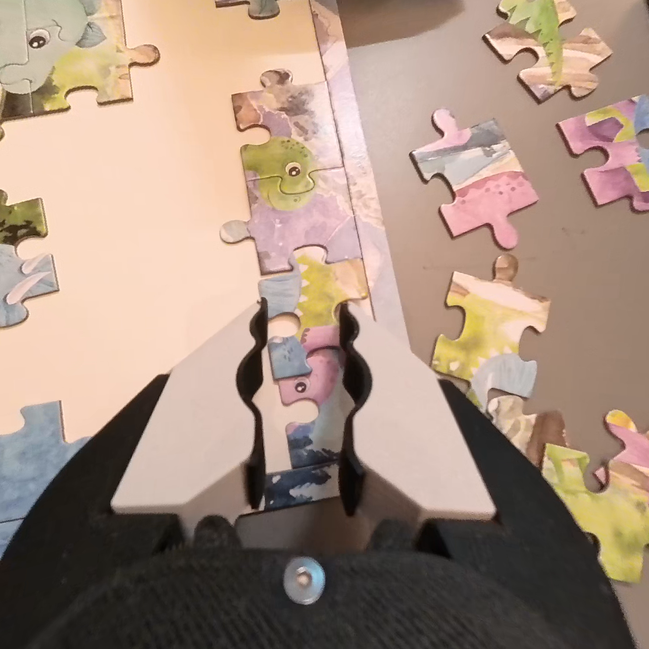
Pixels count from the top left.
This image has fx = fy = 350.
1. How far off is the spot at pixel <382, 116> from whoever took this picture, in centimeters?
17.7
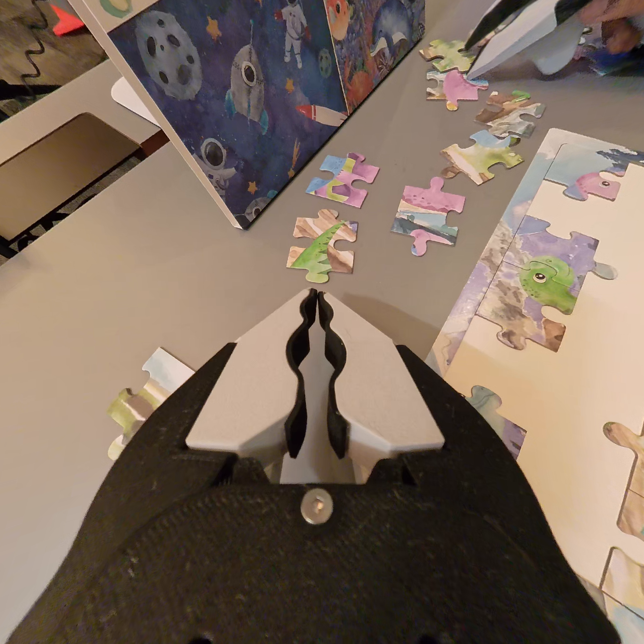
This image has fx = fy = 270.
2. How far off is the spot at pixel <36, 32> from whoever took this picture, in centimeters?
186.2
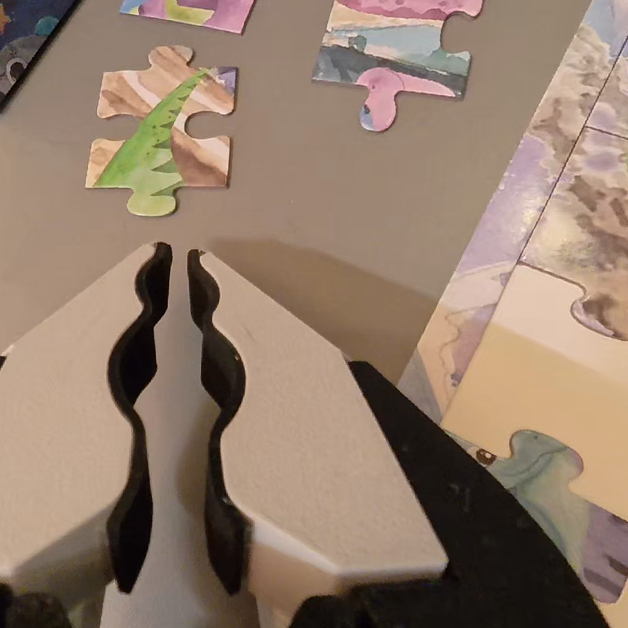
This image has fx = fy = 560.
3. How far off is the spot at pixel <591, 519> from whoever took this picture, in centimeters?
14.8
